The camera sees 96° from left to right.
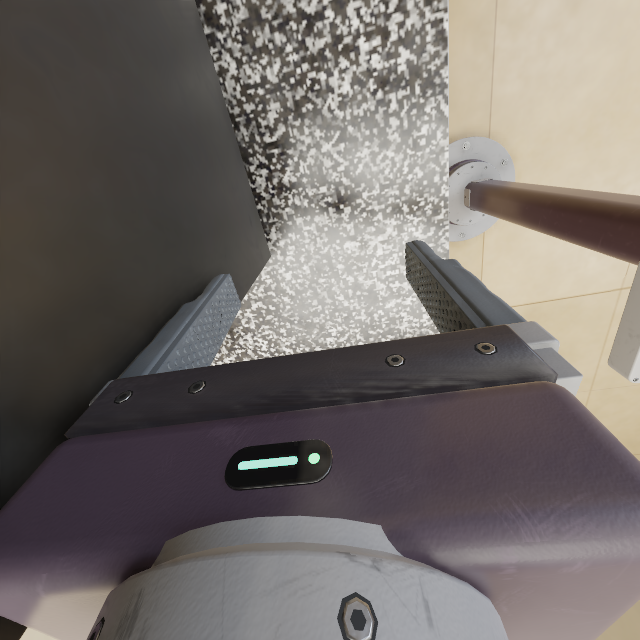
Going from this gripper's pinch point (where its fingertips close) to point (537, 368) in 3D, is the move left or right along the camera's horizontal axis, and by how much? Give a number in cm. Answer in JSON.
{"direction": "right", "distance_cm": 4.6}

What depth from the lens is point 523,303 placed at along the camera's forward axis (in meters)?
1.329

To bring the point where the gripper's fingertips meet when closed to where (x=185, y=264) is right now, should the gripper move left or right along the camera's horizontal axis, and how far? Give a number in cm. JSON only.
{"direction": "left", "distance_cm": 7.5}

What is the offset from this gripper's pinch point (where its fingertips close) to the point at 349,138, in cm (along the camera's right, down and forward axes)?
(3.1, -15.7, 11.1)

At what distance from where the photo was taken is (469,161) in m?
0.999

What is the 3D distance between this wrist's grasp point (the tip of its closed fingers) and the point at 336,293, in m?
0.195

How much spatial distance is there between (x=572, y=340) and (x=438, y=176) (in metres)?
1.587

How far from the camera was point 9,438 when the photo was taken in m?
0.072

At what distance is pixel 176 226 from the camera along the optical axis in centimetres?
16.0

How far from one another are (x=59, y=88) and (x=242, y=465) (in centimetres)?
14.4

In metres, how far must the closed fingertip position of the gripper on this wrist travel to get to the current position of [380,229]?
0.186

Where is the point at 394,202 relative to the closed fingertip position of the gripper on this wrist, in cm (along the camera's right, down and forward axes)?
(8.4, -10.3, 13.8)

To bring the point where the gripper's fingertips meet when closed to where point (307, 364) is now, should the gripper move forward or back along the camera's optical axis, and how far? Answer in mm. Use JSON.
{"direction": "back", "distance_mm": 110}

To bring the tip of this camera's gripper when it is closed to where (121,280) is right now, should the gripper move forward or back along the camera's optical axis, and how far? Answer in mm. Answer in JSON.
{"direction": "back", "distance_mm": 68}

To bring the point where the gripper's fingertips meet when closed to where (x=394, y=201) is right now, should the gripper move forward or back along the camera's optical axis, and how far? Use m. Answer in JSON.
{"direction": "forward", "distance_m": 0.138}

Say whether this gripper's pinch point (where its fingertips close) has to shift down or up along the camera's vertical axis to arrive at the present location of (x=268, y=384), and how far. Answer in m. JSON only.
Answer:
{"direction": "down", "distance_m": 0.044}

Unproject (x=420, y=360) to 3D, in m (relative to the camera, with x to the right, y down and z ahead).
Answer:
(0.023, 0.009, 0.067)

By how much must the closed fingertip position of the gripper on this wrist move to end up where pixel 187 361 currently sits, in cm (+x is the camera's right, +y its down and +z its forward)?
(-5.5, 4.6, -6.1)

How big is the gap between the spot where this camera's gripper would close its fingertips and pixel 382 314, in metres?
0.224

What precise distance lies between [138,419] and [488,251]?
1415 mm
